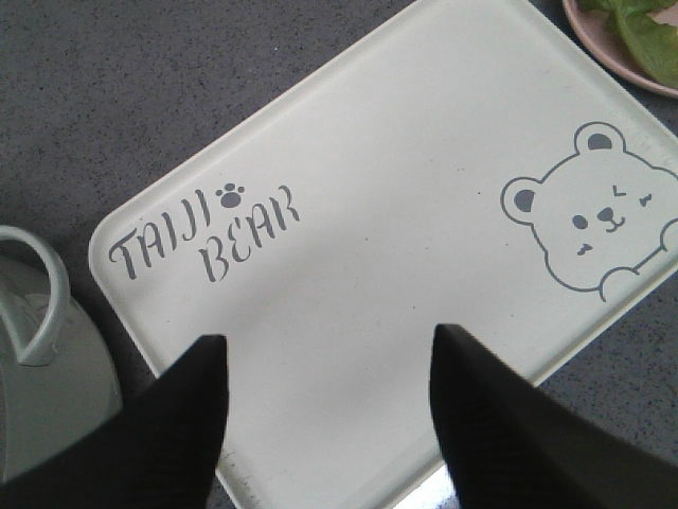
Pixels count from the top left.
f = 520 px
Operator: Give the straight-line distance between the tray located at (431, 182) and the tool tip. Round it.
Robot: Approximately 28 centimetres
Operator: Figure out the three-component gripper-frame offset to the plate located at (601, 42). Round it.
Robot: Right 21 centimetres / up 6 centimetres / forward 31 centimetres
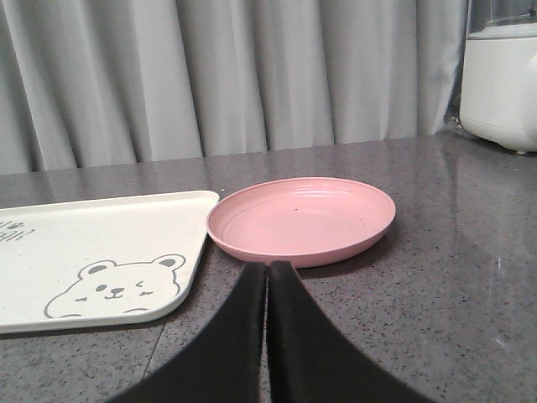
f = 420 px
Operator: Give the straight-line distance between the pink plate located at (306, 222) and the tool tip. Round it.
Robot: Approximately 35 centimetres
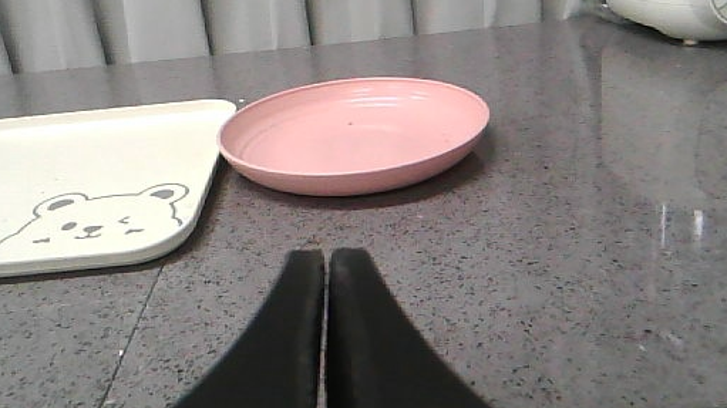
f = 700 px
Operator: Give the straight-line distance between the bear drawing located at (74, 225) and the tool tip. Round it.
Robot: Approximately 37 centimetres
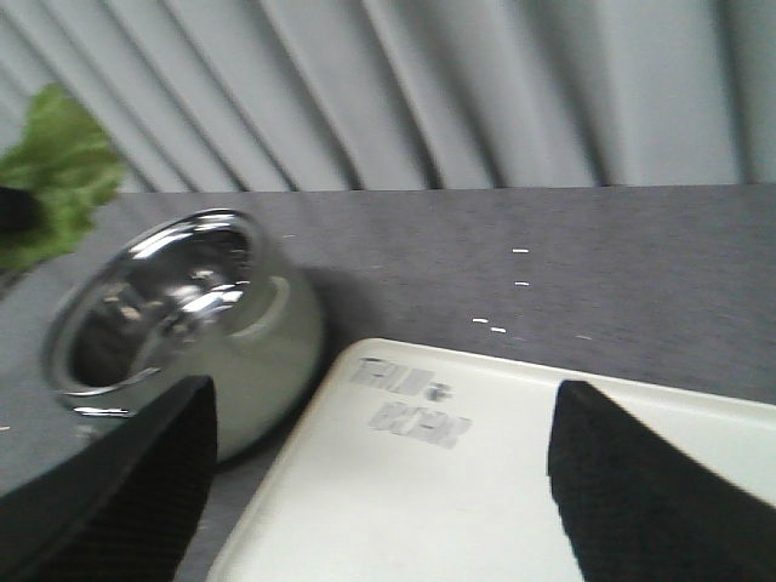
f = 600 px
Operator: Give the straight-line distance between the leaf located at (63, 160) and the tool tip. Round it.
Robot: Approximately 34 centimetres
